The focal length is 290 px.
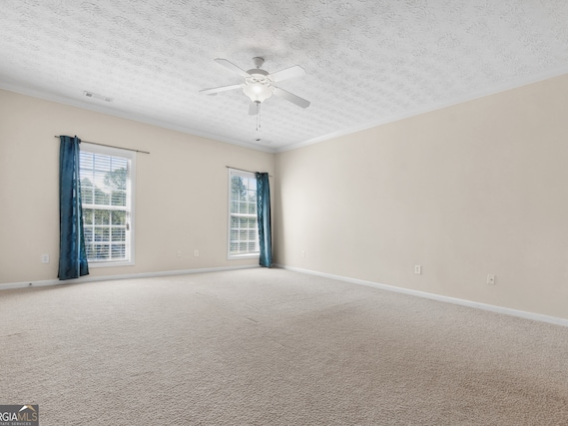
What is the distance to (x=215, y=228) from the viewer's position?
6.00 metres

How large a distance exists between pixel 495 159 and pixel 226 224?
4.78m

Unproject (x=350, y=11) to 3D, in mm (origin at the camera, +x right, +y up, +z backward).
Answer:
(553, 1656, -2350)

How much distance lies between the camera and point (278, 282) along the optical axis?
491 cm

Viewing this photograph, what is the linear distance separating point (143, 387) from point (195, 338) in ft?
2.44

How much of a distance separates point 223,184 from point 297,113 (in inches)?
93.6

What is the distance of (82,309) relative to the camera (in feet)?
10.6

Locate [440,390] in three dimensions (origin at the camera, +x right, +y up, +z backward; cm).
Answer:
(96, -108, -172)

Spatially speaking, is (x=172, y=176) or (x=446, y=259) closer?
(x=446, y=259)

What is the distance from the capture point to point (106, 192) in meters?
4.88

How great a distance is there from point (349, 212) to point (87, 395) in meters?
4.34

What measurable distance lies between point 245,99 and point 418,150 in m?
2.67

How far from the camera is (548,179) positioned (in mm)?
3073

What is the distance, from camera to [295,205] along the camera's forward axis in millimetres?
6365

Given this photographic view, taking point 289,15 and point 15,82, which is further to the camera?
point 15,82

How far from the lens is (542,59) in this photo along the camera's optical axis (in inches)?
113

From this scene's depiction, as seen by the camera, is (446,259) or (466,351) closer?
(466,351)

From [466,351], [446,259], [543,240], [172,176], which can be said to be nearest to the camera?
[466,351]

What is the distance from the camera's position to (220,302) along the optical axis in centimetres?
362

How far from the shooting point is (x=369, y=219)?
488 cm

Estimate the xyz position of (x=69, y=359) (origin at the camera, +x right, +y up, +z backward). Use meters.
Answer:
(-1.52, -1.04, -2.11)

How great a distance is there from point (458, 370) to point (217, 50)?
349 cm

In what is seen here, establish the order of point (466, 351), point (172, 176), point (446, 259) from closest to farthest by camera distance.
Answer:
point (466, 351)
point (446, 259)
point (172, 176)
